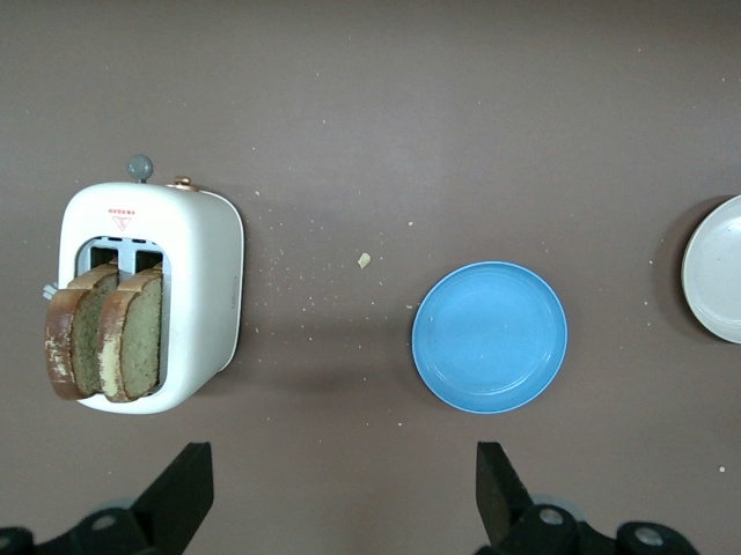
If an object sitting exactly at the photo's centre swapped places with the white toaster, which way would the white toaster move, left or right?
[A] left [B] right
B
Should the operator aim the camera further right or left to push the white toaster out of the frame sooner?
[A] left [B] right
B
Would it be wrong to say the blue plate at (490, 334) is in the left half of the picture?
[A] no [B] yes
B
